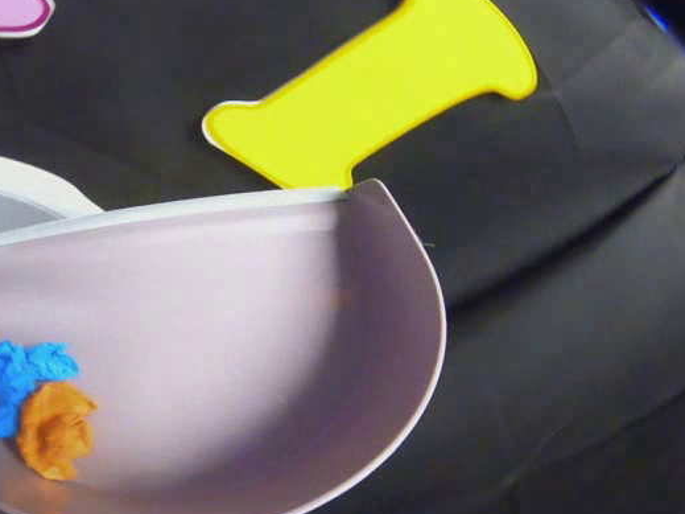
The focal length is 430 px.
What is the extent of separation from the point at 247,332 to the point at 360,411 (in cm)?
5.4

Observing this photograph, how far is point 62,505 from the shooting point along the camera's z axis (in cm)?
8.6

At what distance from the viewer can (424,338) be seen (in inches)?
5.75

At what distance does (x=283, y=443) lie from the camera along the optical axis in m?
0.133

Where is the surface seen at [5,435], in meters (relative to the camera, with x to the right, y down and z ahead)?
(-0.114, 0.070, 0.099)

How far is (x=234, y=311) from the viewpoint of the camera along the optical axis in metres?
0.154

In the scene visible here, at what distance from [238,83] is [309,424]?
26.5cm

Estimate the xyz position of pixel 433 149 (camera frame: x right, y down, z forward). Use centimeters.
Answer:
(8.7, -10.6, 35.9)

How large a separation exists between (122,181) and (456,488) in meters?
0.607

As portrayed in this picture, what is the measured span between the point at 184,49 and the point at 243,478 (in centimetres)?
29.7

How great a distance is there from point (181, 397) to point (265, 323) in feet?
0.146

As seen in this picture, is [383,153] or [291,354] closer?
[291,354]

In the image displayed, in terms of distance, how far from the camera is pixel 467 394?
1.695 feet

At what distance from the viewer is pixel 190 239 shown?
16.0cm

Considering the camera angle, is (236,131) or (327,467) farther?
(236,131)

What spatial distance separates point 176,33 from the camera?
0.802 ft

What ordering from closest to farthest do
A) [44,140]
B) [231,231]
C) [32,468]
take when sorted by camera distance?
[32,468] < [231,231] < [44,140]

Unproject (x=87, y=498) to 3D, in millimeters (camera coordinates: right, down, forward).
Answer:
(-76, 89, 96)

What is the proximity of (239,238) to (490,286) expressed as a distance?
39.5 centimetres

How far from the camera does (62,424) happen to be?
10.8cm

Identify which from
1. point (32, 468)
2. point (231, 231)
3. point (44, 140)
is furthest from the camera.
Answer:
point (44, 140)

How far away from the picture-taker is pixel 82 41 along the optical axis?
0.741ft
